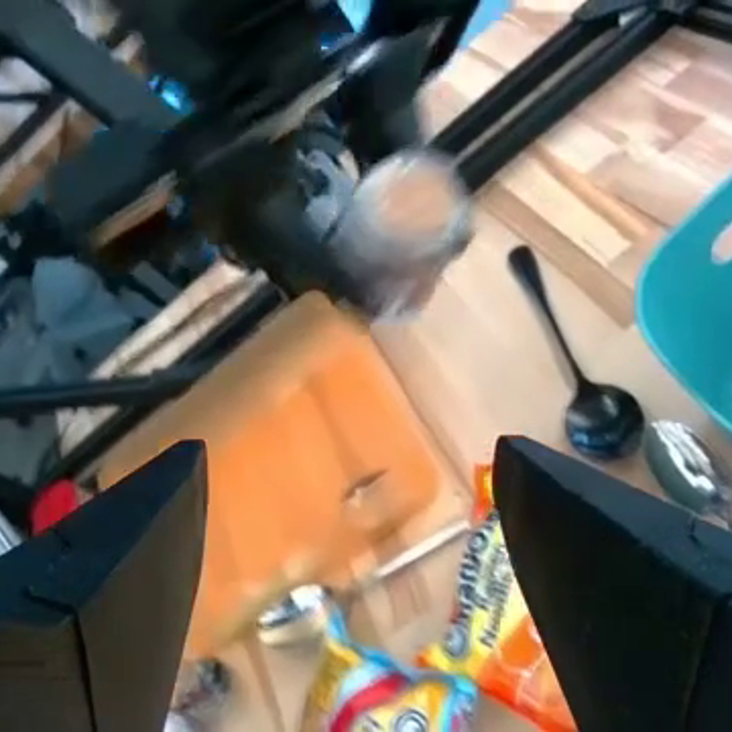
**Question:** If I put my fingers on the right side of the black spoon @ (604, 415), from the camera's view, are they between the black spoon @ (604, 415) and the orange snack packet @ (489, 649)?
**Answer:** no

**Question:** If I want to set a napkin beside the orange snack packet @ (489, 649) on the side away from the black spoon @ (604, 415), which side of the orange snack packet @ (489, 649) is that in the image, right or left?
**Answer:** left

